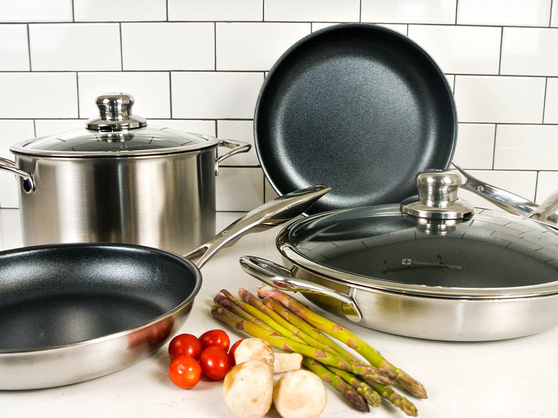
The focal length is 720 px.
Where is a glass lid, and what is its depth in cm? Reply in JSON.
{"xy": [443, 252], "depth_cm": 64.5}
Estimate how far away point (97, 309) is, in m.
0.682
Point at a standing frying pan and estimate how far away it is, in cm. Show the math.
Pixel: (354, 116)
Endpoints: (255, 131), (452, 101)
Apparent size = √((452 - 255)² + (131 - 101)²) = 199 px
True size ≈ 28.1 cm
Depth = focal length · true size / apparent size = 720 · 28.1 / 199 = 101.7 cm
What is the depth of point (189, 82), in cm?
108.7
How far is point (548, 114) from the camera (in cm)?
107.2
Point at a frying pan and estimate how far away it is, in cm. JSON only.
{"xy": [57, 306], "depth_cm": 68.8}
